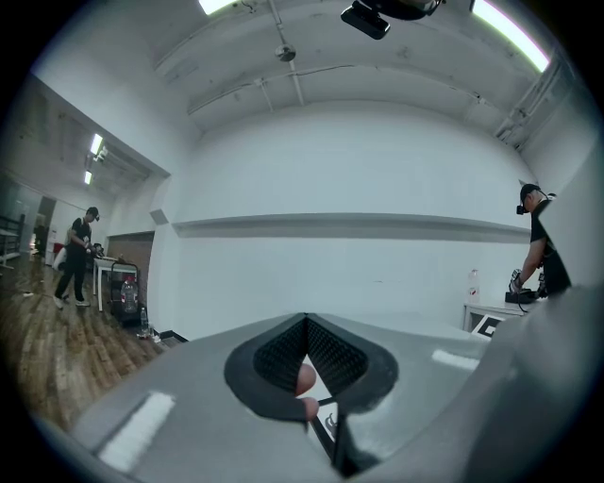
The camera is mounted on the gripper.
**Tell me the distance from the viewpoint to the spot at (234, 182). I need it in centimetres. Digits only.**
122.9

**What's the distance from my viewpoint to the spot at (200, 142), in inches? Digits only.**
63.1

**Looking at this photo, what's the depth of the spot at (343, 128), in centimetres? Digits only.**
112.0

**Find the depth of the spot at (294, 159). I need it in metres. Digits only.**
1.138

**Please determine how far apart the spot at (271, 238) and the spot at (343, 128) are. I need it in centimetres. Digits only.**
124.0

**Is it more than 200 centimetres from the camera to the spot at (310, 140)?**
no

